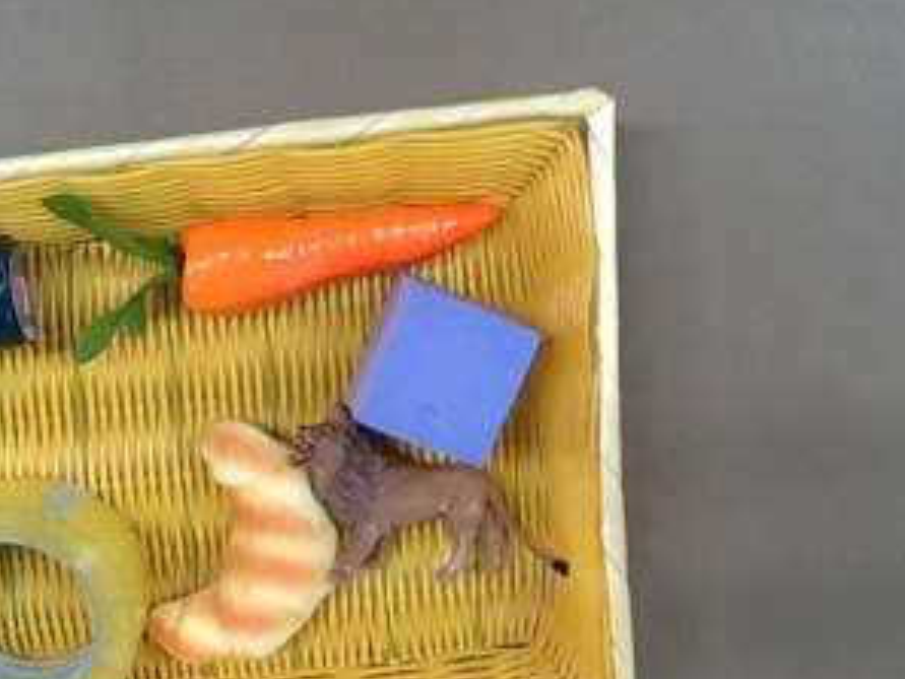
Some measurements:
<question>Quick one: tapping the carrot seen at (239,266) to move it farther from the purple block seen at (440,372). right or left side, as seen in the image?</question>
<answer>right</answer>
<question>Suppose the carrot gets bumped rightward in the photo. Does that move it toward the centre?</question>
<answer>yes</answer>
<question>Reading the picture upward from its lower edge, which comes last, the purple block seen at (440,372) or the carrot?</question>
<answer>the carrot</answer>
